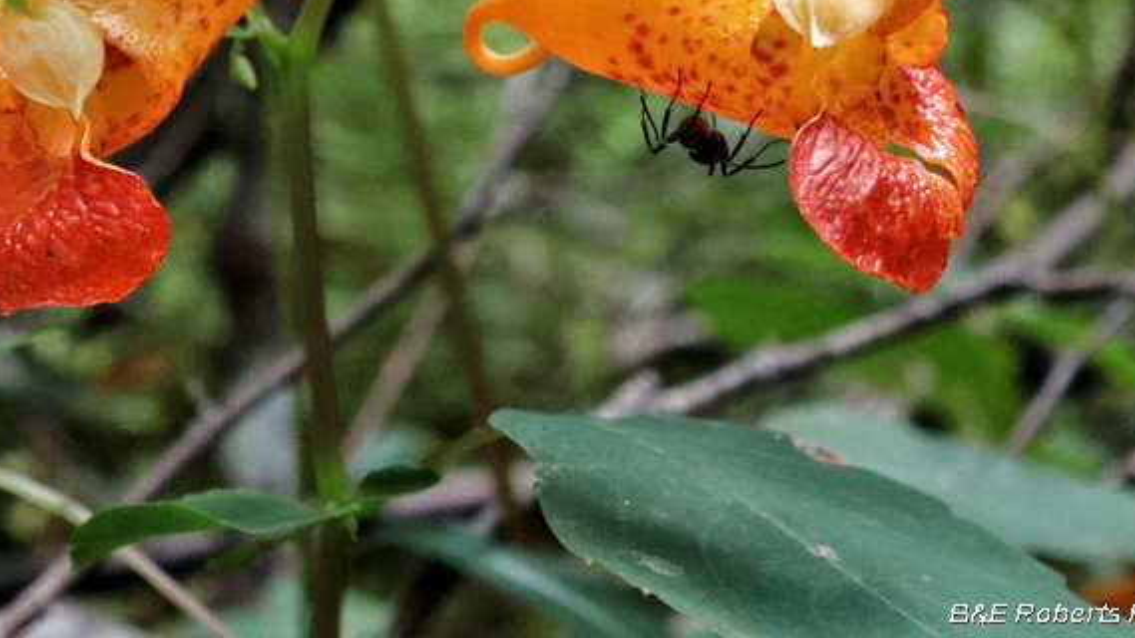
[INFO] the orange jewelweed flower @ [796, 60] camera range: 93mm
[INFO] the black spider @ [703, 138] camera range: 112mm
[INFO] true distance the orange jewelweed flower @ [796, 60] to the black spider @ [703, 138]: 20mm
